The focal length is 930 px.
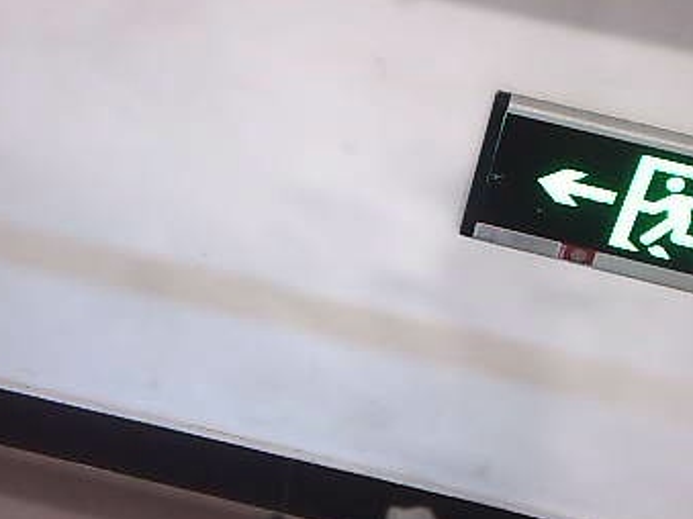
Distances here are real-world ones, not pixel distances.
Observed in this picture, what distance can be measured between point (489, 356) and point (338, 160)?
26.6 cm

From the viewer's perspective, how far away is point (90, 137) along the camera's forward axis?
0.863 metres

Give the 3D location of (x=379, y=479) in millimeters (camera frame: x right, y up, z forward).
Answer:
(39, -252, 1096)

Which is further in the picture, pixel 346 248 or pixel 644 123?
pixel 346 248

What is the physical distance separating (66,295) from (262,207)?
26.2cm

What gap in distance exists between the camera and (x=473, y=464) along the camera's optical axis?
1.053 m

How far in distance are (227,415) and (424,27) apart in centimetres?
53.9

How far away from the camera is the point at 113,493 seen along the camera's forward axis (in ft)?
3.818

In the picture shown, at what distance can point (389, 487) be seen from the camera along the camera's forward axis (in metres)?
1.100

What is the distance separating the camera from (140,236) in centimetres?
92.7

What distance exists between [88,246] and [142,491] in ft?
1.194

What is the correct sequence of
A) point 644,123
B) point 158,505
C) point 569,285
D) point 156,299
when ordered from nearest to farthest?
point 644,123 < point 569,285 < point 156,299 < point 158,505

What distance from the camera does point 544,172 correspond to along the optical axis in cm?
78.9

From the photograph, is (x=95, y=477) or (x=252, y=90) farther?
(x=95, y=477)

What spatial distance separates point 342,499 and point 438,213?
446mm

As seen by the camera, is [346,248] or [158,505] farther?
[158,505]

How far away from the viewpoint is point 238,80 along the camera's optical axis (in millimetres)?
791

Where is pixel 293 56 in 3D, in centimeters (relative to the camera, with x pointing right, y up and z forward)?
(-4.4, 16.9, 76.5)

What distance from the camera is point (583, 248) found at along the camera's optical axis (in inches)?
32.67

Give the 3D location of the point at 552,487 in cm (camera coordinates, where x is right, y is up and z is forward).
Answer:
(23.2, -25.4, 105.2)

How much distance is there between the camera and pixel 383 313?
3.050 ft

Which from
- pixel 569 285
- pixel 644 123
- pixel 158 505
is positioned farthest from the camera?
pixel 158 505

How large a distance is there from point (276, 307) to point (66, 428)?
357 millimetres
